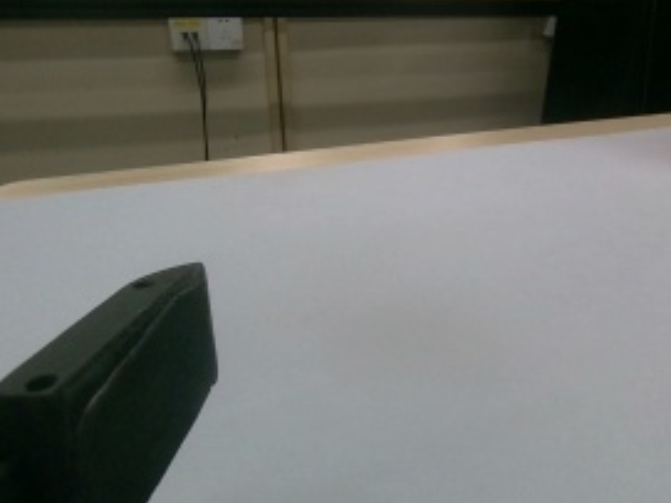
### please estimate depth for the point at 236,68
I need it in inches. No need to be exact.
around 57 inches

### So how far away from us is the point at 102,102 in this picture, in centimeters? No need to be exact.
around 138 centimeters

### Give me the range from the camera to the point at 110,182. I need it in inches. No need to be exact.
around 19 inches

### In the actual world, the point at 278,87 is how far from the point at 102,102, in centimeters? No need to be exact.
around 44 centimeters

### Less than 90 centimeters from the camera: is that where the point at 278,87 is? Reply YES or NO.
NO

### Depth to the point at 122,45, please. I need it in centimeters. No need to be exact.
around 134 centimeters

